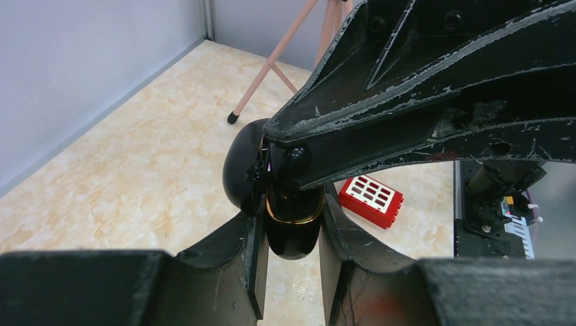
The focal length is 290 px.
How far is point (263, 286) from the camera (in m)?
0.11
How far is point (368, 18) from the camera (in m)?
0.12
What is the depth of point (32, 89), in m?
0.49
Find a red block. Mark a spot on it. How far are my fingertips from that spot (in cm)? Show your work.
Where the fingertips would meet: pixel (292, 201), depth: about 14.9 cm
Red block: pixel (367, 196), depth: about 49.9 cm
Ahead = object depth - fingertip depth = 49.9 - 14.9 = 35.0 cm
Right of the fingertips: about 12.6 cm
Down from the fingertips: about 3.8 cm
Distance = sqrt(ahead^2 + right^2 + down^2) = sqrt(35.0^2 + 12.6^2 + 3.8^2) = 37.4 cm
